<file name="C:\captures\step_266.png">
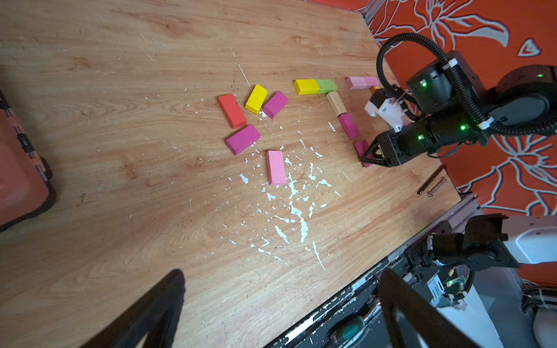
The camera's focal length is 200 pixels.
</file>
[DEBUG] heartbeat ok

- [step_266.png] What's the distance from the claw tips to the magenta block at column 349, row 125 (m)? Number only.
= 0.44
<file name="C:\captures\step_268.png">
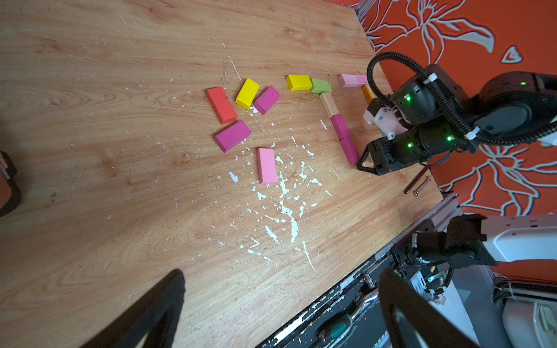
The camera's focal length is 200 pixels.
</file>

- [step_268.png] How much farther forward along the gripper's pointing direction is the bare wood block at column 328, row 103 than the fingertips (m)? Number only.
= 0.43
